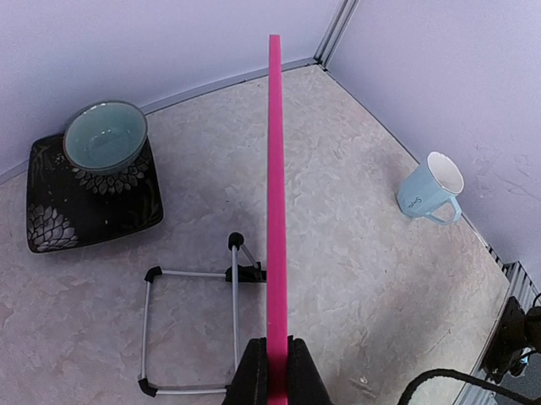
| deeper object, the spot at pixel 204,108 vs the spot at pixel 392,327 | the spot at pixel 204,108 |
| range to the spot at pixel 347,310 | 39.1 cm |
| Euclidean the spot at pixel 392,327–the spot at pixel 93,132 | 52.0 cm |
